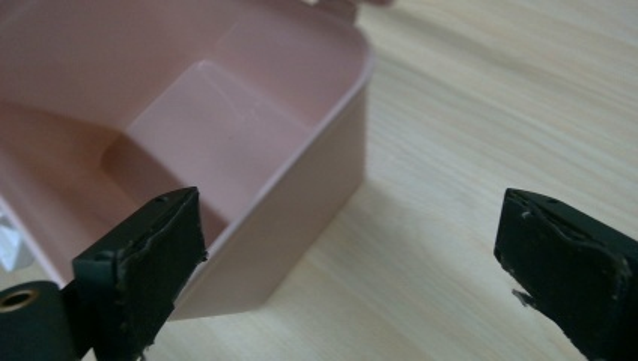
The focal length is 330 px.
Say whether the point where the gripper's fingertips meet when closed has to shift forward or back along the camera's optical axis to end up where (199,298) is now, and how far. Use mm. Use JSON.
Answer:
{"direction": "forward", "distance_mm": 30}

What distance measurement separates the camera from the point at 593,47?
26.6cm

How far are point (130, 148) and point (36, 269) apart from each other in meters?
0.122

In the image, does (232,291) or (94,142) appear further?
(94,142)

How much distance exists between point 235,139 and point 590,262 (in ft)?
0.838

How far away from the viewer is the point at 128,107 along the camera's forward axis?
29.3 centimetres

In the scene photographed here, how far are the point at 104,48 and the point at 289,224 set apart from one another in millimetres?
208

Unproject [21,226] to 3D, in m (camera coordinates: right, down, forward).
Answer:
(-0.127, 0.020, 0.139)

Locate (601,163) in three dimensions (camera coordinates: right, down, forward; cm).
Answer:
(20.2, -1.2, 23.2)

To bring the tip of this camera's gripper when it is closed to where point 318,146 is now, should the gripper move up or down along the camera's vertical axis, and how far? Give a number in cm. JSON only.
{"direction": "up", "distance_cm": 2.1}

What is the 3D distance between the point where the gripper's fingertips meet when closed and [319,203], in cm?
8.4

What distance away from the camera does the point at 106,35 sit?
245 millimetres

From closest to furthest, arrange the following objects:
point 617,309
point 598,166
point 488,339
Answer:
point 617,309, point 488,339, point 598,166

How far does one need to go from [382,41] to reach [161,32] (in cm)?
19.3

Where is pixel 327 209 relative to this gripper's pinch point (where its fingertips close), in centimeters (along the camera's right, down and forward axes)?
(-0.3, 1.3, 10.6)

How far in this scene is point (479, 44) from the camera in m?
0.283

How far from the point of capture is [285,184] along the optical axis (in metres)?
0.137

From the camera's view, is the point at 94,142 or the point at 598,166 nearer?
the point at 598,166

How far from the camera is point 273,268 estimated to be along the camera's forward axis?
0.649 feet

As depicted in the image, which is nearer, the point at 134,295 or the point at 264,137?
the point at 134,295

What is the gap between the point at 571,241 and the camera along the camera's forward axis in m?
0.065

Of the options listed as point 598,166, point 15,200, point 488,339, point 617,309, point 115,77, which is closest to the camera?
point 617,309

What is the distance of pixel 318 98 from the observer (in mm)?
245

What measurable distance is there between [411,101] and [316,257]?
0.489 ft

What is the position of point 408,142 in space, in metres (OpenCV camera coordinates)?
(0.071, -0.030, 0.259)

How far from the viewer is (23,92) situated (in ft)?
0.736

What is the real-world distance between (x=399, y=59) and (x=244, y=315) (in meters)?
0.244
